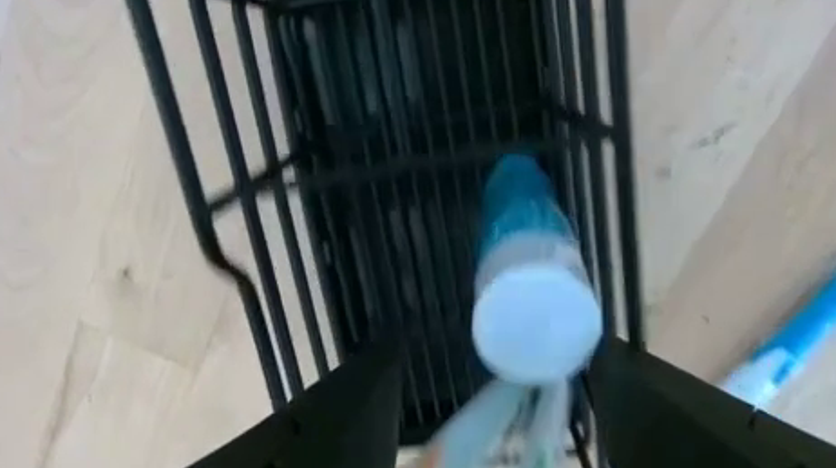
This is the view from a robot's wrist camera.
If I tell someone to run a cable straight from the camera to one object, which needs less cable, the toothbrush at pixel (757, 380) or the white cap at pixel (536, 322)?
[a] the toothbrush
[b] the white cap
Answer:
b
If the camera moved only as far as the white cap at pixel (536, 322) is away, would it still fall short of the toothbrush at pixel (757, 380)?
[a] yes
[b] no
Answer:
a
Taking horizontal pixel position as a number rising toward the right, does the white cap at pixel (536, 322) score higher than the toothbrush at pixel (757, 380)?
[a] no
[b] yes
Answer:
a
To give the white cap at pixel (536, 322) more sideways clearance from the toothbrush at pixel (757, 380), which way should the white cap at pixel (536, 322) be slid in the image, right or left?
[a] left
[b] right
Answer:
a
